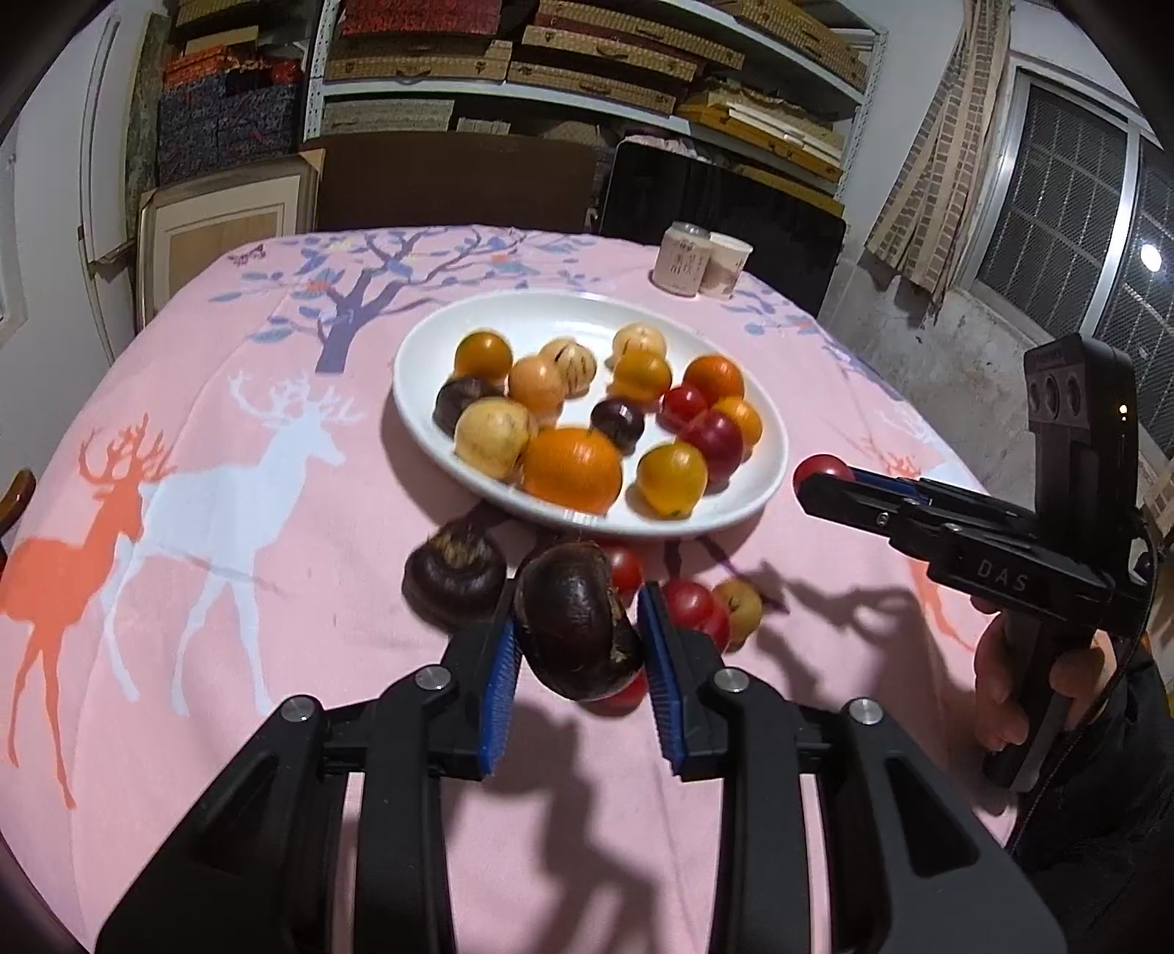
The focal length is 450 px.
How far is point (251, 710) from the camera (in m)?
0.121
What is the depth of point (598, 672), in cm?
9.7
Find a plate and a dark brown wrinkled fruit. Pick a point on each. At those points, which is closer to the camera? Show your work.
Plate: pixel (764, 478), depth ≈ 25.3 cm
Dark brown wrinkled fruit: pixel (577, 628), depth ≈ 9.6 cm
Depths: 9.6 < 25.3
Answer: dark brown wrinkled fruit
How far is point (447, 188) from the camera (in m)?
1.066
